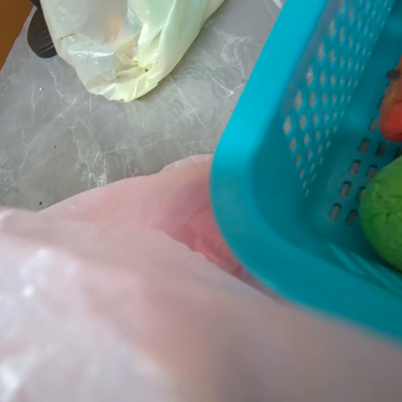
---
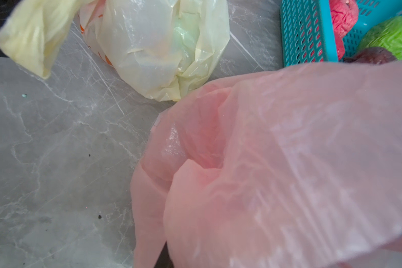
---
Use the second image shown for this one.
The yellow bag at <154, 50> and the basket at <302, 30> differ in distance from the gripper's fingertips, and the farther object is the basket.
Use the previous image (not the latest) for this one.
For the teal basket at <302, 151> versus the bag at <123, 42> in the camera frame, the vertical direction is down.
